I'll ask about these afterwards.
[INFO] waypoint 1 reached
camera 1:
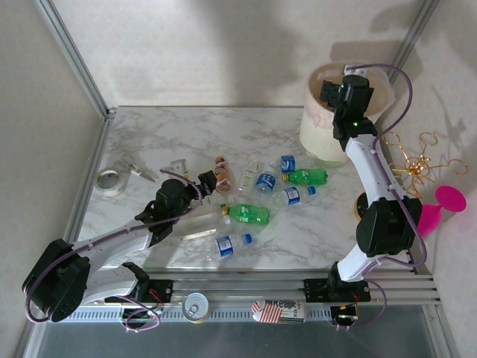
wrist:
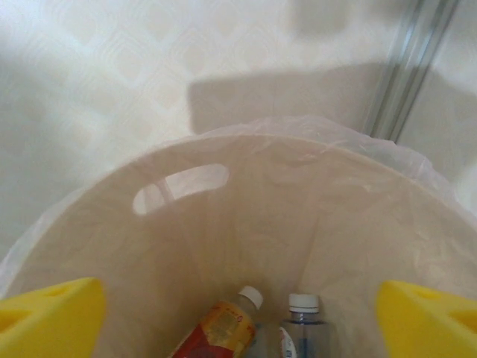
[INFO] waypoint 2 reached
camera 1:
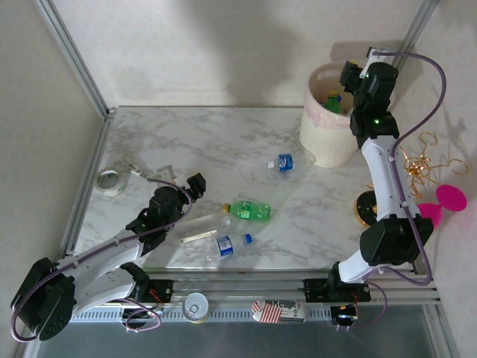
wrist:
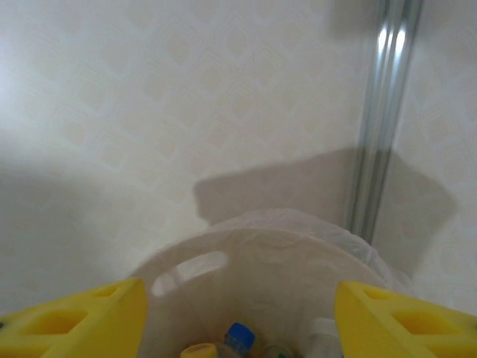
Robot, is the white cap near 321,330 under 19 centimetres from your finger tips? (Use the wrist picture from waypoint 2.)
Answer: nope
